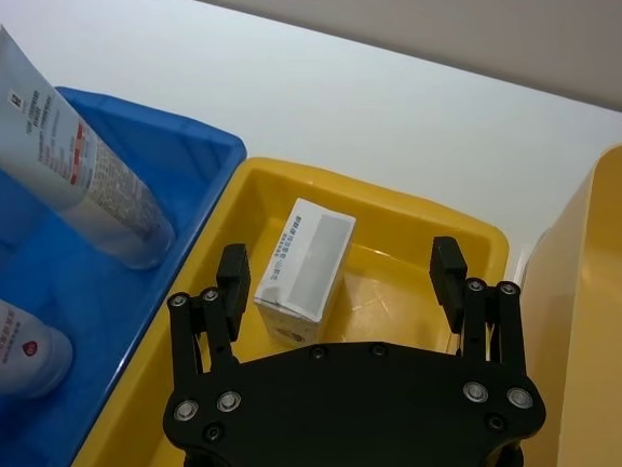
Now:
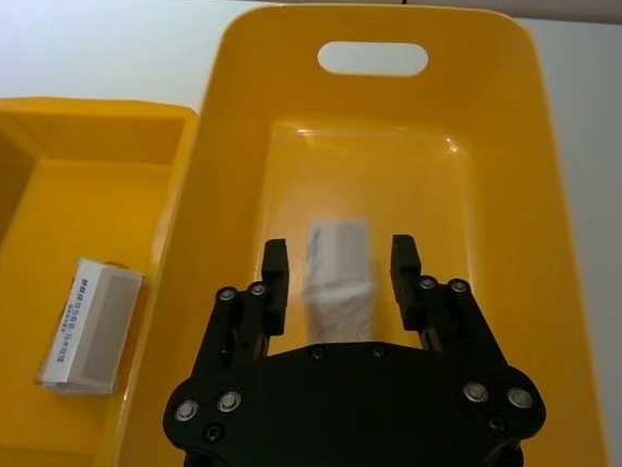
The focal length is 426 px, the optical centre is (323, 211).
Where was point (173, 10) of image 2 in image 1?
[427, 72]
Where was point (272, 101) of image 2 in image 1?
hidden
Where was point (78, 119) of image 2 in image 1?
[362, 206]
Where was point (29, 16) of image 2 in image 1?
[272, 50]
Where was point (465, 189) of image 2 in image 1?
out of view
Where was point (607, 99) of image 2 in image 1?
out of view
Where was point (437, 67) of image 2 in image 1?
out of view
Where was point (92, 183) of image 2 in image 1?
hidden
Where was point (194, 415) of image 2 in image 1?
on the gripper
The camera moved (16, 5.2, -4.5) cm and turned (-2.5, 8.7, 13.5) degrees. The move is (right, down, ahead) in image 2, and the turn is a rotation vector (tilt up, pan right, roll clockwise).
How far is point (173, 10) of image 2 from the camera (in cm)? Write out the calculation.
Match in image 1: (427, 72)
Lens distortion: small
Corrected for the turn = (427, 72) rotated by (2.5, -8.7, -13.5) degrees = (325, 41)
Parallax in x = 325 - 173 = 152 px
Pixels from centre = 325 - 323 = 2 px
Depth = (focal length · move right - pixels from centre · move ahead) / parallax = (426 · 16 - 2 · (-4.5)) / 152 = (6816 - (-9)) / 152 = 6825 / 152 = 44.9 cm
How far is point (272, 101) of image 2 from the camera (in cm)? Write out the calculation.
Match in image 1: hidden, so can't triangulate
Estimated depth ≈ 34.6 cm
